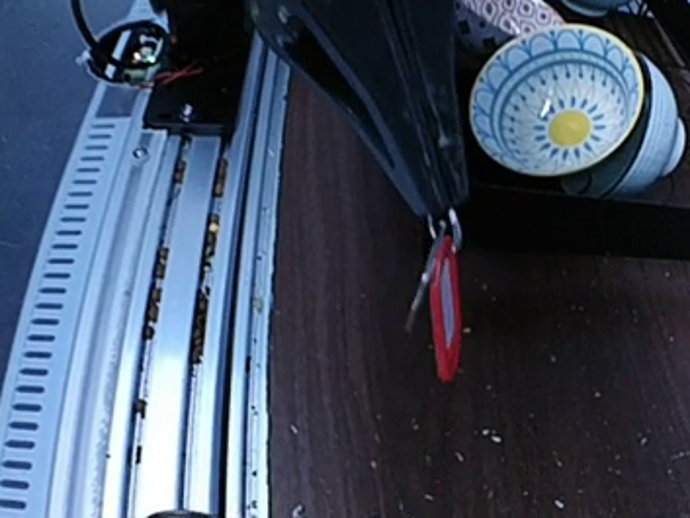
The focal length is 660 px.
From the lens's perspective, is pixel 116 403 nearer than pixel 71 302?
Yes

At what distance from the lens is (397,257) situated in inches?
16.48

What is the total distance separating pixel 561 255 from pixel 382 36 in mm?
317

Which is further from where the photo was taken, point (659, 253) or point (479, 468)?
point (659, 253)

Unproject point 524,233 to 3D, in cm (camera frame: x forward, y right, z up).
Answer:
(38.8, 10.8, 1.6)

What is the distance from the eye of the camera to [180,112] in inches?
18.64

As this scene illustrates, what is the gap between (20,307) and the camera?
0.375 metres

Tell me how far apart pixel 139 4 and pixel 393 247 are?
1.150 ft

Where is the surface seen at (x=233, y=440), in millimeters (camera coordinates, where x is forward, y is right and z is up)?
(342, -61, -95)

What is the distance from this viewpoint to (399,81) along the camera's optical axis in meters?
0.153

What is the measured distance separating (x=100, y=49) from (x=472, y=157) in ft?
1.064

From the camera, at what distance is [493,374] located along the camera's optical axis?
37.2cm

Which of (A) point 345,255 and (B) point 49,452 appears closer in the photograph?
(B) point 49,452

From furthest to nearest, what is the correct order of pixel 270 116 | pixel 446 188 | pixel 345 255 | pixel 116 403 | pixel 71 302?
pixel 270 116
pixel 345 255
pixel 71 302
pixel 116 403
pixel 446 188

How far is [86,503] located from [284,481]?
10.5cm

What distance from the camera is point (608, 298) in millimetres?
409

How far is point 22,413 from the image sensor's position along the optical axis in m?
0.337

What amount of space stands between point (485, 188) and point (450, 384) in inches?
4.39

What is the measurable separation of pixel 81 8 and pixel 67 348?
0.355 metres

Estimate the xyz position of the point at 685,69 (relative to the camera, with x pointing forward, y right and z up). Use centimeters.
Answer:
(56.6, 32.4, 18.9)

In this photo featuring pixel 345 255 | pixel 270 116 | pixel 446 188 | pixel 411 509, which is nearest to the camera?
pixel 446 188

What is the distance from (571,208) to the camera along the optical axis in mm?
366

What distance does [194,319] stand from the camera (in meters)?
0.384
